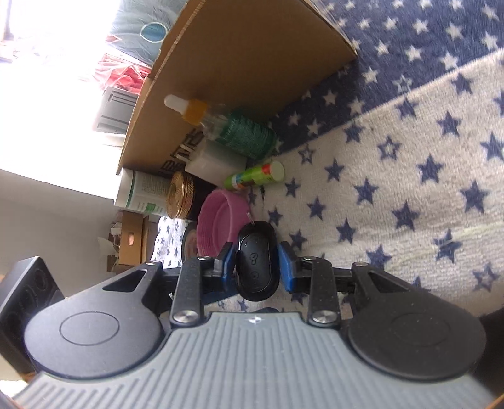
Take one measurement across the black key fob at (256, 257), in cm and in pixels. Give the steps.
Actual span ≈ 5.1 cm
Endpoints: (255, 221), (259, 301)
Span in the image = √((259 − 255)² + (301 − 221)²) = 80 px
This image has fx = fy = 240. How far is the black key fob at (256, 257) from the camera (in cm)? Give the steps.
Distance from the camera = focal length × actual span / span in the image = 240 × 5.1 / 80 = 15.3 cm
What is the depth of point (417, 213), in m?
0.107
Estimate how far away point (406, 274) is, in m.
0.103
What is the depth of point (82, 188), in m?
0.969
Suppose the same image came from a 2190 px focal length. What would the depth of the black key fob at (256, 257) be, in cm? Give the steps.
Distance from the camera = focal length × actual span / span in the image = 2190 × 5.1 / 80 = 139.6 cm
